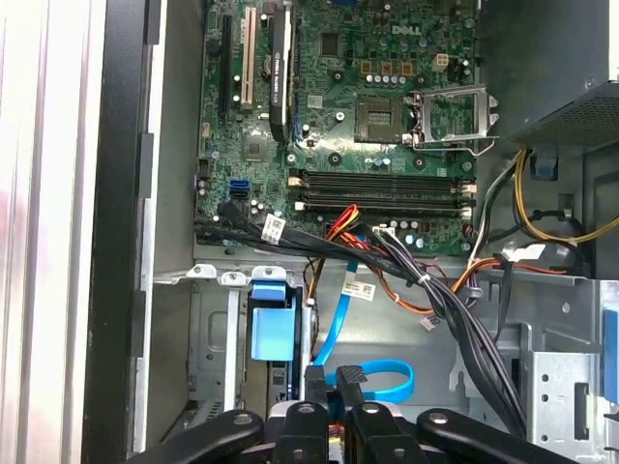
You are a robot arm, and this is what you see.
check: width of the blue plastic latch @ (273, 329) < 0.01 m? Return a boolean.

false

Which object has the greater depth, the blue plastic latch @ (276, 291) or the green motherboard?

the green motherboard

